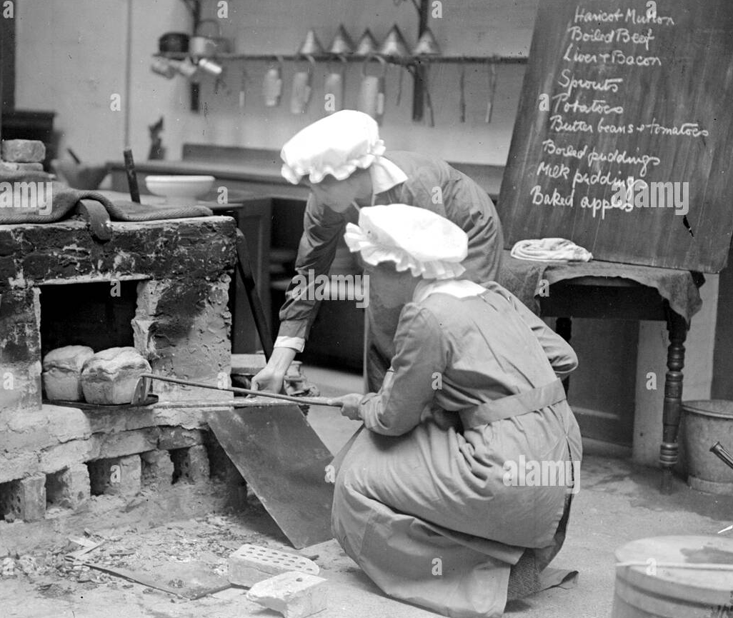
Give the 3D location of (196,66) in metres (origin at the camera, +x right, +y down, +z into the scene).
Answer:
(-1.09, -1.56, 7.76)

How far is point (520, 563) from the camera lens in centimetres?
374

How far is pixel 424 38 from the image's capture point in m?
6.52

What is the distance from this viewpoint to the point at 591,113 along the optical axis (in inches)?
206

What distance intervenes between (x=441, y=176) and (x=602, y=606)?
1.50 metres

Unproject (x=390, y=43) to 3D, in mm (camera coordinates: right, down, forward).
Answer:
(131, -1457, 6644)

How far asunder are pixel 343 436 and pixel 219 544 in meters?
1.57

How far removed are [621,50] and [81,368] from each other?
8.62 feet

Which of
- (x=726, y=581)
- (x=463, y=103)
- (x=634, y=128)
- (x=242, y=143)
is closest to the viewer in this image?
(x=726, y=581)

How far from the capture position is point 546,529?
366cm

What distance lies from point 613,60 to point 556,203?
0.65 metres

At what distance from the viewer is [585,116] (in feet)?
17.2

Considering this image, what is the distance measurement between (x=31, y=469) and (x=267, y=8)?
13.9 feet

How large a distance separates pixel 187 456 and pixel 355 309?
7.69 ft

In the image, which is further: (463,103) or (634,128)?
(463,103)

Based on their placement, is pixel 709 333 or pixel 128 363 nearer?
pixel 128 363

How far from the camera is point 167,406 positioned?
4348mm

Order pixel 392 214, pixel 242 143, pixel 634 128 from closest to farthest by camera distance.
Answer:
pixel 392 214
pixel 634 128
pixel 242 143

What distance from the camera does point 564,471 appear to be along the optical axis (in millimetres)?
3618

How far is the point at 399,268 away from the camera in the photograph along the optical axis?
352cm

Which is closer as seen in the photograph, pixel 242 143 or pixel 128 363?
pixel 128 363

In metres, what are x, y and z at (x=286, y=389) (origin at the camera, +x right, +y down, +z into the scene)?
(-0.31, 0.32, 4.73)

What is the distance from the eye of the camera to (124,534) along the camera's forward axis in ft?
14.1
